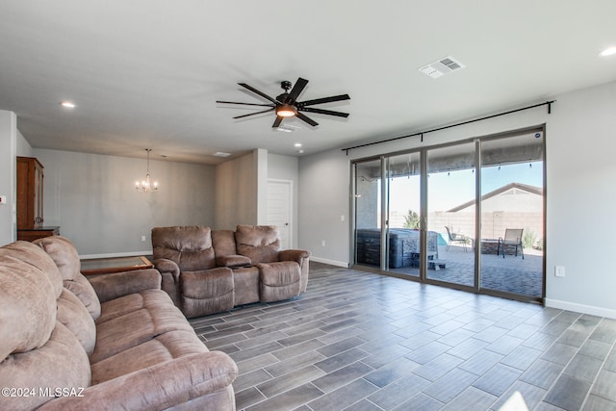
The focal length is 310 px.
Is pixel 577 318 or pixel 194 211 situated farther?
pixel 194 211

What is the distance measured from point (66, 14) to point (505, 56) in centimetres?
380

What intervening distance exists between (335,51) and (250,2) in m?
0.93

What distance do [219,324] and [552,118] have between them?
4811mm

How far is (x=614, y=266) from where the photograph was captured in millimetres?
3463

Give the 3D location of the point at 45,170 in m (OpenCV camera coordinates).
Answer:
(-6.22, -0.82, 7.26)

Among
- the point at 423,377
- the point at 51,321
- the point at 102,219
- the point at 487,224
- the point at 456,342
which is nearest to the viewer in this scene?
the point at 51,321

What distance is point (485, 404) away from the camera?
1.93 metres

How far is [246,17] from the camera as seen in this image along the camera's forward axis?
2.39 m

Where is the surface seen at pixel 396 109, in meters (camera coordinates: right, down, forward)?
(1.28, -1.40, 4.44)

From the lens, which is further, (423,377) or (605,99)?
(605,99)

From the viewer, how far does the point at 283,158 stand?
7828mm

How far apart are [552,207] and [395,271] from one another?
2.72 metres

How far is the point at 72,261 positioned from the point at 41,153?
6.93m

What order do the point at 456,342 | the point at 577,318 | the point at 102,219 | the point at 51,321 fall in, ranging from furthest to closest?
1. the point at 102,219
2. the point at 577,318
3. the point at 456,342
4. the point at 51,321

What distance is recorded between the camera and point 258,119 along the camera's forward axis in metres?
4.95

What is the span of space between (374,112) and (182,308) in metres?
3.68

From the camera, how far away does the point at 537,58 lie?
2.96 metres

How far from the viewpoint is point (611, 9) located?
2248mm

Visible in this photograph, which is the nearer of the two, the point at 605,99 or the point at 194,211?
the point at 605,99

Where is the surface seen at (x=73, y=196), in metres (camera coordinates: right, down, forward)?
(-5.84, -0.22, 7.62)

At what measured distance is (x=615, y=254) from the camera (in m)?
3.46

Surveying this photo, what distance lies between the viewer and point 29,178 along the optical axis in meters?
5.14
